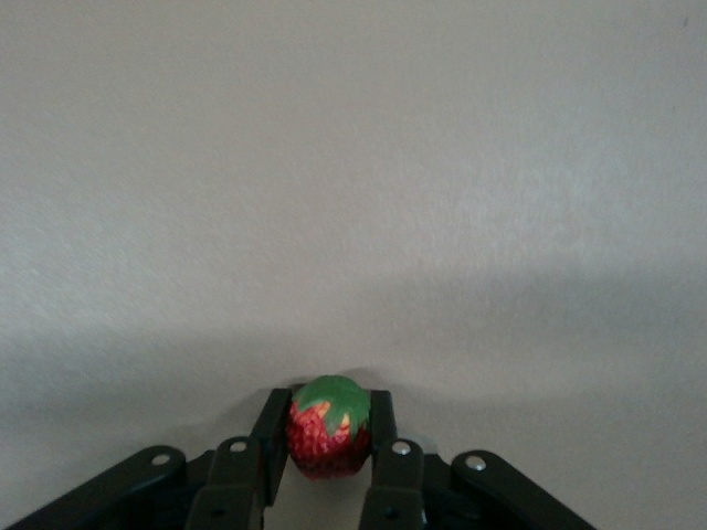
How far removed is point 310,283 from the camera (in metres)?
0.162

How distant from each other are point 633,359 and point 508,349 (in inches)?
2.00

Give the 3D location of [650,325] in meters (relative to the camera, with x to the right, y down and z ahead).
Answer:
(0.117, 0.022, 0.169)

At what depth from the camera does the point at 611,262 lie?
170 mm

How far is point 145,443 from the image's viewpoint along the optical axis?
155mm

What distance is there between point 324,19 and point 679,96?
0.488 feet

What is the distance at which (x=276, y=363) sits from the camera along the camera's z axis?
16.0 centimetres

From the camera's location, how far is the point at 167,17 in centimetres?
16.4

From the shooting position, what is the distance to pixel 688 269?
171 millimetres

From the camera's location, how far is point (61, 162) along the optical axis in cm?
15.9

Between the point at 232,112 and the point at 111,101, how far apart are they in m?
0.046

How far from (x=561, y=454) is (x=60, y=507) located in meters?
0.161

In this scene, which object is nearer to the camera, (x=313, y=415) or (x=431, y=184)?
(x=313, y=415)

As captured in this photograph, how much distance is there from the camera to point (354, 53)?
0.551 feet

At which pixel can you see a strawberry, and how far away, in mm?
[327,441], 129 mm

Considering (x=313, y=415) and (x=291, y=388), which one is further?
(x=291, y=388)

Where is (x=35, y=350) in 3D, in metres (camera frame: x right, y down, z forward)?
(-0.117, 0.030, 0.155)

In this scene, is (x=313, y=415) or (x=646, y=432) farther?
(x=646, y=432)
